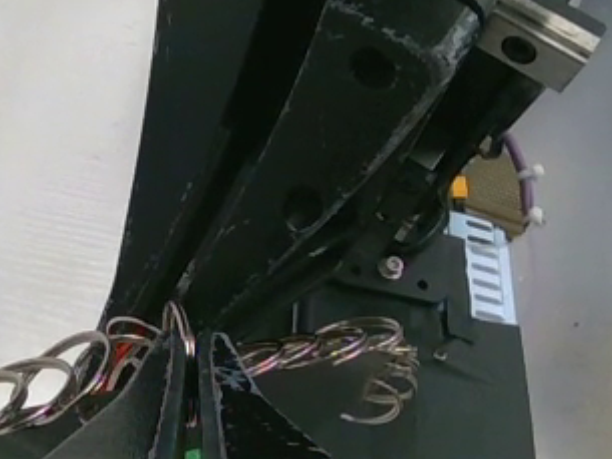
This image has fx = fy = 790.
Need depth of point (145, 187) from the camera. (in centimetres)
15.9
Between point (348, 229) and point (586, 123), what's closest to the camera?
point (348, 229)
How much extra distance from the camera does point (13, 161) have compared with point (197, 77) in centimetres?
26.5
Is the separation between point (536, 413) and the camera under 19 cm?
No
